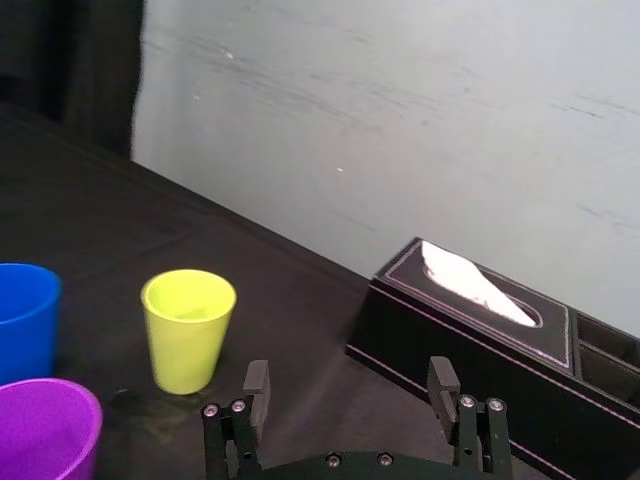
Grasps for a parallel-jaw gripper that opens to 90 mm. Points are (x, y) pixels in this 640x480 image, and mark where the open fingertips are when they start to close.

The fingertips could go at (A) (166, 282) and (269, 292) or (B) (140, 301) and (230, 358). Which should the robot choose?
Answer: B

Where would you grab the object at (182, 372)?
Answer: [[127, 322], [243, 327]]

